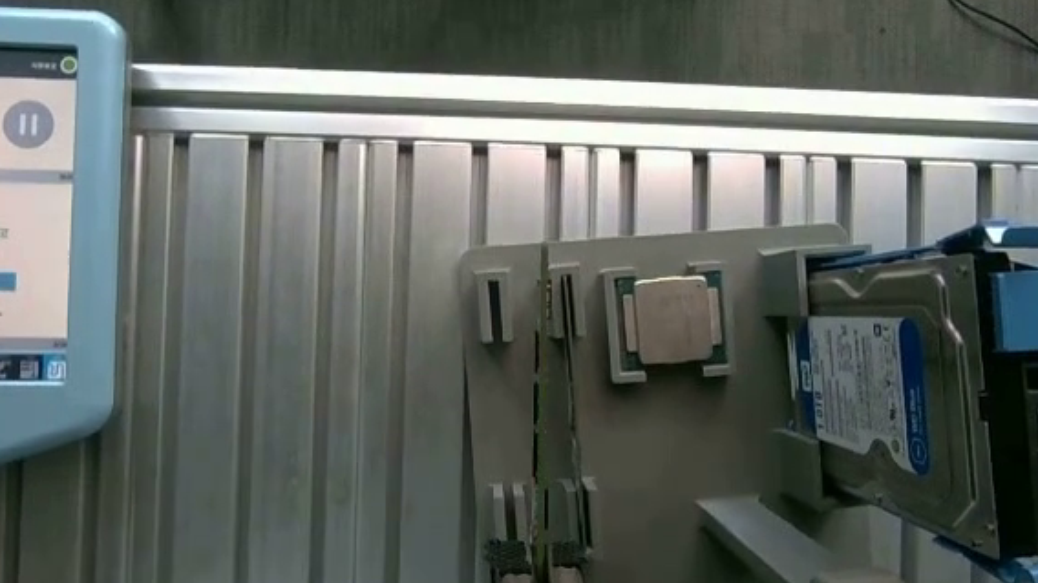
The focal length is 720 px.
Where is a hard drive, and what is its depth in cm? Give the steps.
Position in the image: (918, 397)
Edges: (917, 257), (929, 529)
Apparent span = √((929 - 917)² + (529 - 257)²) = 272 px
Real span ≈ 10.2 cm
Depth = focal length × real span / apparent span = 720 × 10.2 / 272 = 27.0 cm
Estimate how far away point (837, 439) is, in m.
0.328
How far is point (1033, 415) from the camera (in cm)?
23.5
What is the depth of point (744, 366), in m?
0.381
